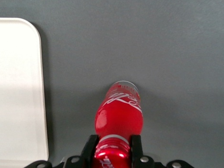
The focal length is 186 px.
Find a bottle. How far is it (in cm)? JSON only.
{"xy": [117, 117], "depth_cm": 17.3}
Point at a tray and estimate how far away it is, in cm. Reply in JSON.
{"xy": [4, 96], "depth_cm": 31.7}
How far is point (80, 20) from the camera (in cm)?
29.5
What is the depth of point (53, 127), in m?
0.33
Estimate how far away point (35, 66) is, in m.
0.31
